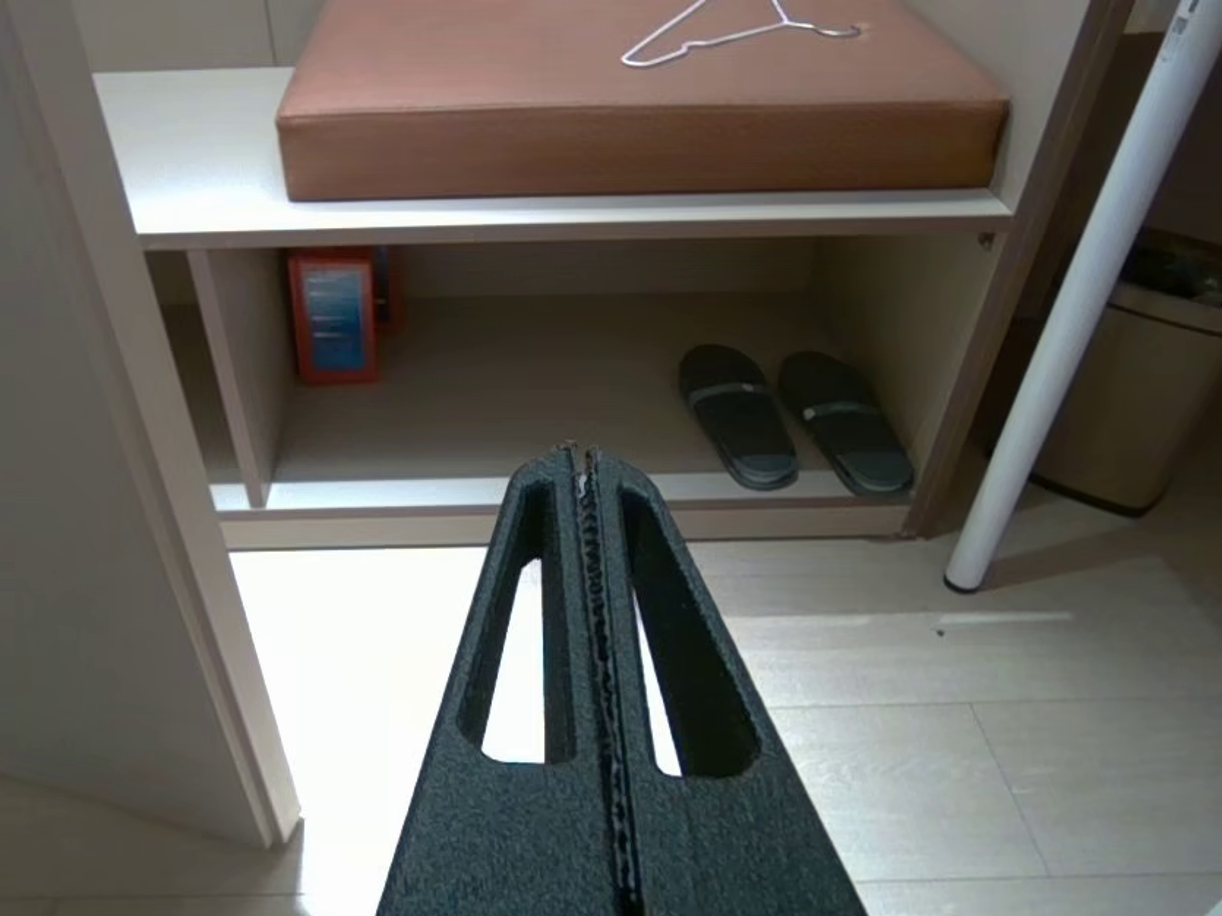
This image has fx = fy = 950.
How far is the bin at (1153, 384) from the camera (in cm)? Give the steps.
Actual size ≈ 31.4 cm
Opposite edges: (1100, 506), (1216, 245)
Apparent size = √((1216 − 1100)² + (506 − 245)²) = 286 px
Distance = focal length × actual size ÷ apparent size = 950 × 31.4 ÷ 286 = 104.3 cm
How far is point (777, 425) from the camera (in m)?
1.178
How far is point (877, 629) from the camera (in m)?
1.021
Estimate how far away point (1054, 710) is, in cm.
93.3
